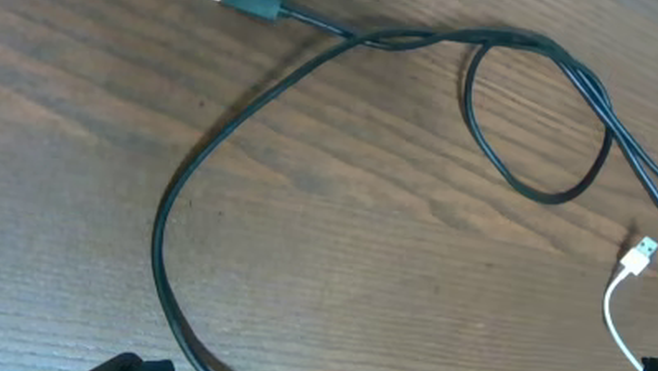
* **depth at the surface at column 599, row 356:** 33.7 cm
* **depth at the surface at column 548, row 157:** 33.2 cm
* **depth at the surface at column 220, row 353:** 25.7 cm
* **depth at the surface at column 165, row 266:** 25.2 cm
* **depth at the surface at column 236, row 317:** 26.1 cm
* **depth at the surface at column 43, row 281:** 23.6 cm
